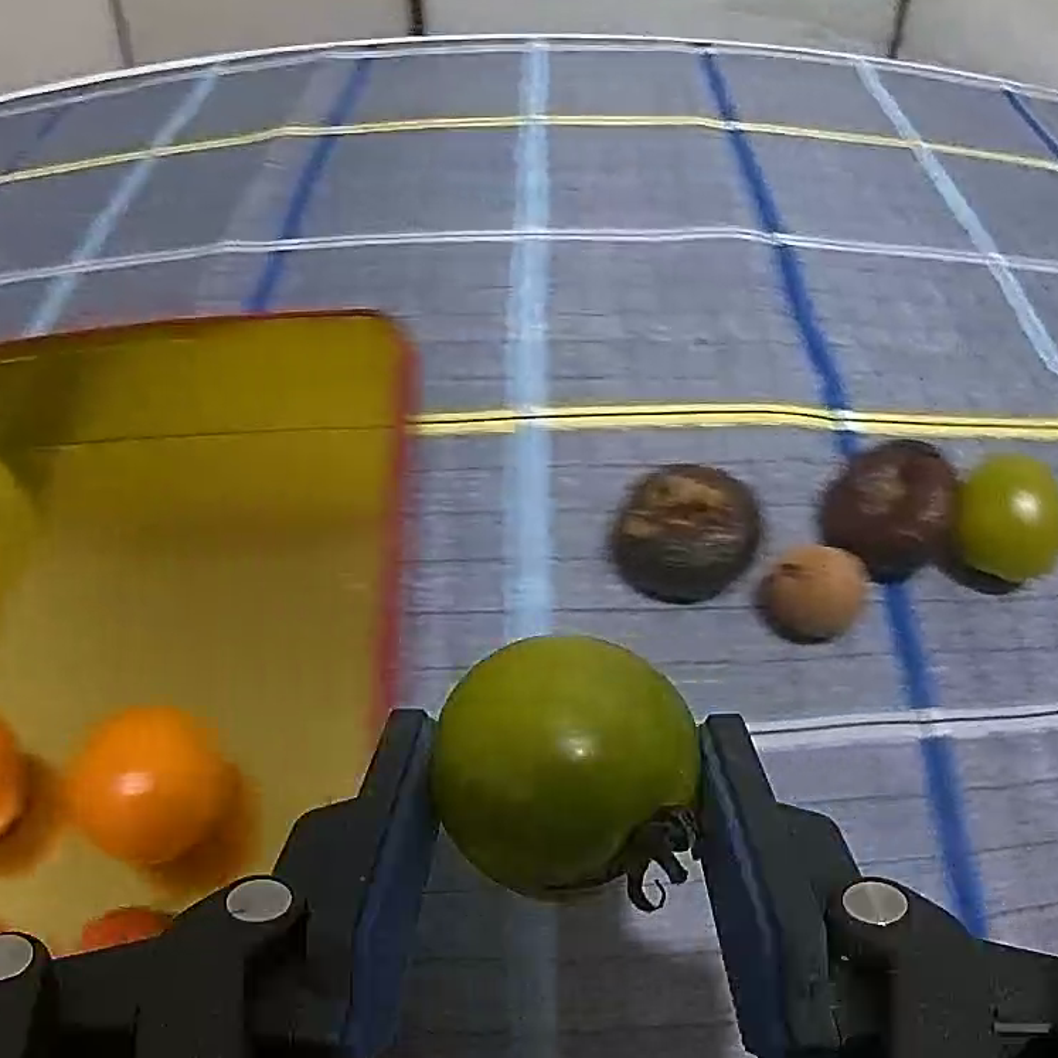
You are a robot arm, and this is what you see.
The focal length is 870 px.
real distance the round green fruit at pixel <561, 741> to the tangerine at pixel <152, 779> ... 11.4 cm
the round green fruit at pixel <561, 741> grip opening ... 3.4 cm
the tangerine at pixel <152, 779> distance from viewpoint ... 16.8 cm
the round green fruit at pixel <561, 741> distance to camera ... 10.3 cm
